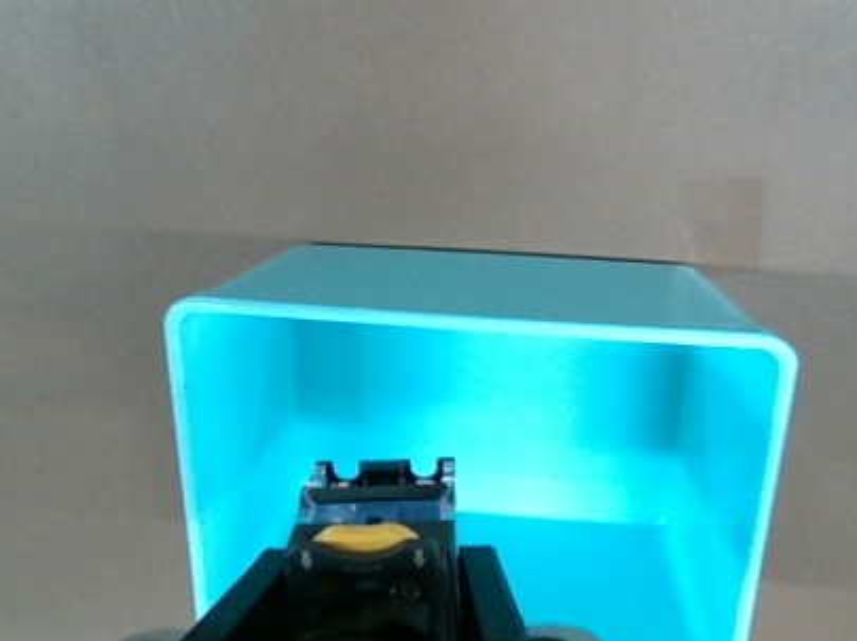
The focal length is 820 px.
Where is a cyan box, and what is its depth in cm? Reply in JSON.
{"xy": [604, 398], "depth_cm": 26.3}
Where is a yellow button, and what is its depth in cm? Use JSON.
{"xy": [384, 536], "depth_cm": 13.8}
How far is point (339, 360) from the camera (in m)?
0.27
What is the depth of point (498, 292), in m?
0.20
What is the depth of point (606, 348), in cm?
25.6
